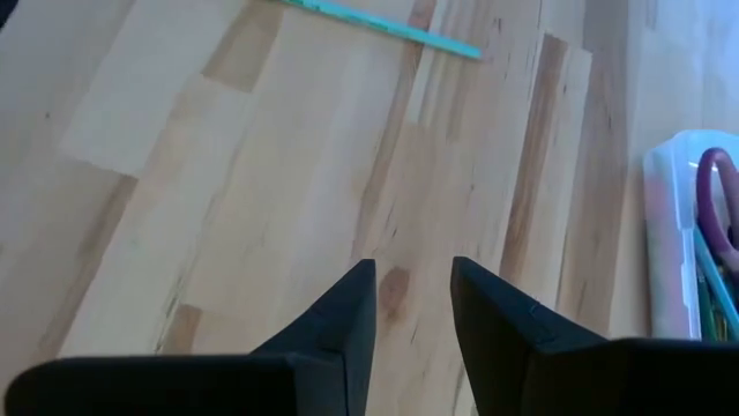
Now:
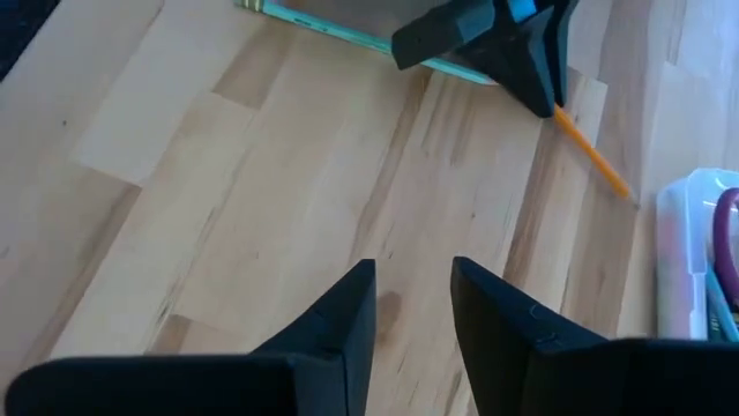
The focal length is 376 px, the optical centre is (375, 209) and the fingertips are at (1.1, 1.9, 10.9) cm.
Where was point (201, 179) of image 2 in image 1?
[198, 166]
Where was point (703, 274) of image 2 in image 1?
[691, 230]
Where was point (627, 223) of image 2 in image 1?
[617, 186]
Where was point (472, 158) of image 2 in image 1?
[467, 131]
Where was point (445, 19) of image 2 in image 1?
out of view
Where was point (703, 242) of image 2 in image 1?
[689, 200]
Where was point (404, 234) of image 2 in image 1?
[407, 210]
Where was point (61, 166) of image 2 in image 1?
[50, 161]
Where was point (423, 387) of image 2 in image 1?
[436, 358]
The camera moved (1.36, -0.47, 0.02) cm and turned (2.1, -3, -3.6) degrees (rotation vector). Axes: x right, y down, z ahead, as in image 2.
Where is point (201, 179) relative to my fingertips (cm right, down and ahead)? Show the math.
Match in image 1: (198, 166)
Lens distortion: small
Without the rotation = (198, 166) rotated by (-2.1, 3, 3.6) degrees = (225, 171)
Disparity in x = 225 − 201 = 24 px
Pixels from centre = 225 − 375 = -150 px
Depth = (focal length × move right − pixels from centre × move ahead) / disparity = (376 × 1.36 − (-150) × 0.02) / 24 = (511.36 − (-3)) / 24 = 514.36 / 24 = 21.4 cm
Right of the camera = (x − centre x) × depth / focal length = (201 − 375) × 21.4 / 376 = -9.9 cm
Down from the camera = (y − centre y) × depth / focal length = (179 − 209) × 21.4 / 376 = -1.7 cm
From the fingertips = (right, down, depth) − fingertips = (-9.9, -1.7, 21.4) − (1.1, 1.9, 10.9) = (-11.0, -3.6, 10.5) cm
Between the fingers? no
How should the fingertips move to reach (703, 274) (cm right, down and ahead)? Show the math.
Match in image 1: (691, 230)
Lens distortion: small
Without the rotation = (691, 230) rotated by (-2.1, 3, 3.6) degrees = (725, 267)
Disparity in x = 725 − 703 = 22 px
Pixels from centre = 725 − 375 = 350 px
Depth = (focal length × move right − pixels from centre × move ahead) / disparity = (376 × 1.36 − 350 × 0.02) / 22 = (511.36 − 7) / 22 = 504.36 / 22 = 22.9 cm
Right of the camera ≈ 20.3 cm
Down from the camera ≈ 4.0 cm
From the fingertips = (right, down, depth) − fingertips = (20.3, 4.0, 22.9) − (1.1, 1.9, 10.9) = (19.2, 2.1, 12.0) cm
Between the fingers? no
